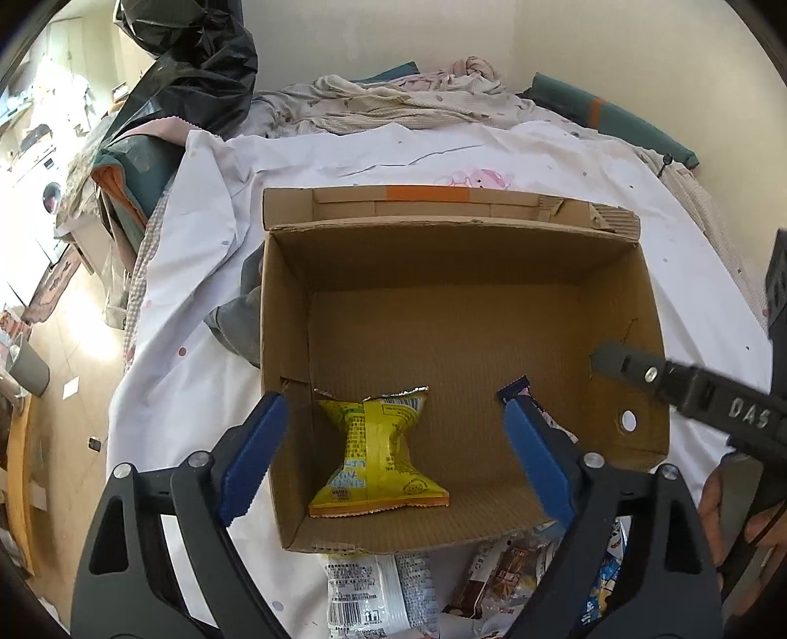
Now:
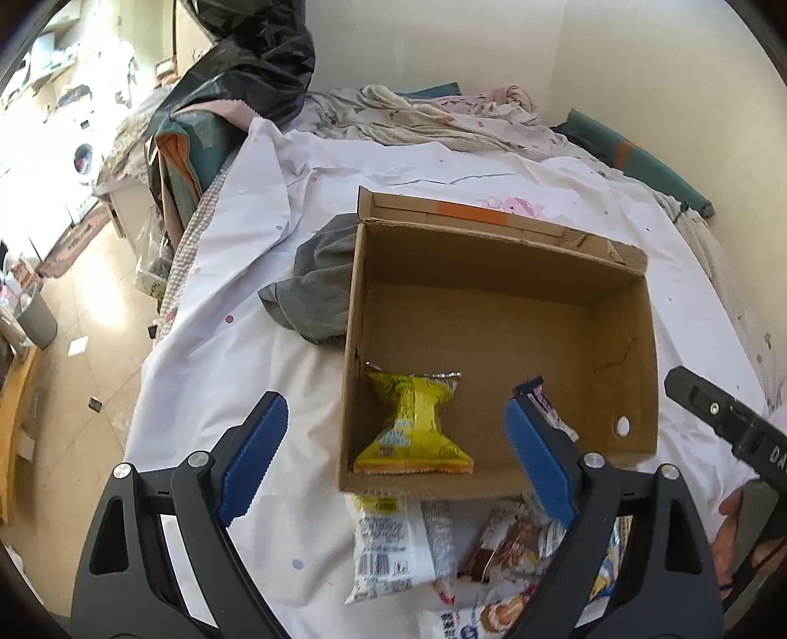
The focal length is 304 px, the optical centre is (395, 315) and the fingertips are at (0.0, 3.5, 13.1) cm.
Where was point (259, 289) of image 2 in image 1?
[206, 316]
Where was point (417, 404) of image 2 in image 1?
[369, 438]
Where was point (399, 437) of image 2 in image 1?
[351, 479]
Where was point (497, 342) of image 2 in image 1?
[469, 343]
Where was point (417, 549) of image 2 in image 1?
[389, 596]
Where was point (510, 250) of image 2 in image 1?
[469, 234]
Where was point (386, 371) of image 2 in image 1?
[337, 397]
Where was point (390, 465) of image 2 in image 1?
[350, 506]
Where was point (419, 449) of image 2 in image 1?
[378, 488]
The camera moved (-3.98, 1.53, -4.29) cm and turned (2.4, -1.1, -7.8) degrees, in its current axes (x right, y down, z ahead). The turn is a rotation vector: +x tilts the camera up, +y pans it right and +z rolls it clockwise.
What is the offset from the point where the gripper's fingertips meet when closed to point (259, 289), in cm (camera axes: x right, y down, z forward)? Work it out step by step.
Same point in image 1: (206, 316)
Lens distortion: too large to triangulate
Depth ≈ 32.3 cm
Right of the camera ≈ -15.5 cm
Down from the camera ≈ -2.9 cm
From the fingertips = (right, down, depth) − fingertips = (-15.5, -2.9, 32.3) − (0.0, 3.5, 13.1) = (-15.5, -6.4, 19.2) cm
Is that point where the fingertips would close? no
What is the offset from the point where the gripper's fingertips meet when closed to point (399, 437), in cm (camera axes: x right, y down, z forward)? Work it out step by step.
Same point in image 1: (351, 479)
Lens distortion: too large to triangulate
Depth ≈ 20.1 cm
Right of the camera ≈ 0.3 cm
Down from the camera ≈ 8.6 cm
From the fingertips = (right, down, depth) − fingertips = (0.3, 8.6, 20.1) − (0.0, 3.5, 13.1) = (0.3, 5.1, 7.0) cm
Is that point where the fingertips would close? no
